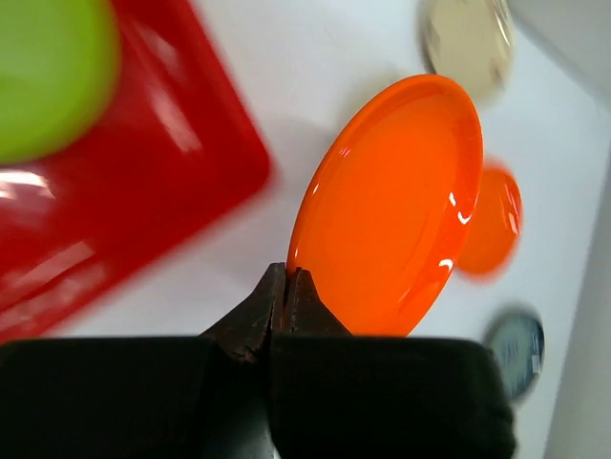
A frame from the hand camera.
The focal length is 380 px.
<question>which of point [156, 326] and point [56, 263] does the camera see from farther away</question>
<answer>Point [156, 326].</answer>
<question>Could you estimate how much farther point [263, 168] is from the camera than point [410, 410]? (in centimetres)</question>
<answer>22.2 cm.</answer>
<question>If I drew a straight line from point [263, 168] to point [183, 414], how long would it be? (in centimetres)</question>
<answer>22.7 cm.</answer>
